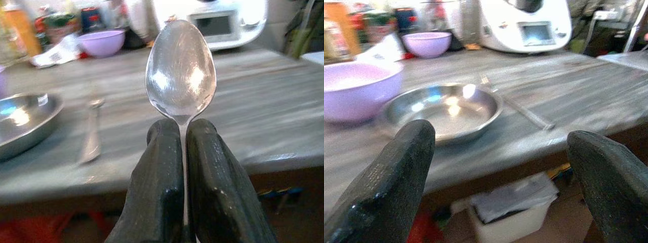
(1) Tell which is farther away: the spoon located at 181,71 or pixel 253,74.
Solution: Pixel 253,74.
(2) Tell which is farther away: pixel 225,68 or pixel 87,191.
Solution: Pixel 225,68.
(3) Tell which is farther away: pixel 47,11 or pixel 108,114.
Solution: Pixel 47,11.
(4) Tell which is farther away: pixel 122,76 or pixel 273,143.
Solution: Pixel 122,76.
